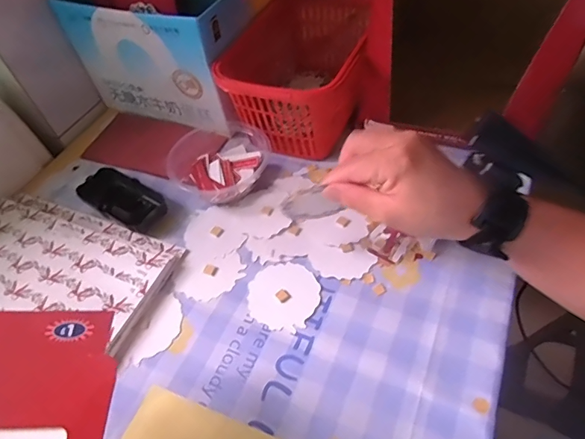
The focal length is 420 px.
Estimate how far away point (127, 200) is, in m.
0.46
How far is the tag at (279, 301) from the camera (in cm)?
39.9
